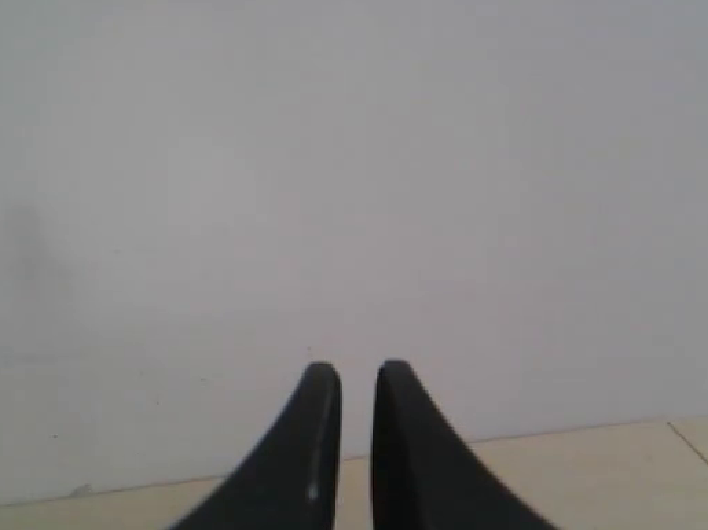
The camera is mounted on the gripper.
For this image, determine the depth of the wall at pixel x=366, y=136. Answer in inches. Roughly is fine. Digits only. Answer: 22
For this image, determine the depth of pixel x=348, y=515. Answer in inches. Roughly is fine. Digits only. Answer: 24
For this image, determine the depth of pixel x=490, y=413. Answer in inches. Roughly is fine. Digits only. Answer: 27
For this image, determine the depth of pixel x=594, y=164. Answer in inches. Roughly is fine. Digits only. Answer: 23
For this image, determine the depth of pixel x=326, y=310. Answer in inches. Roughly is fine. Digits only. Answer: 25
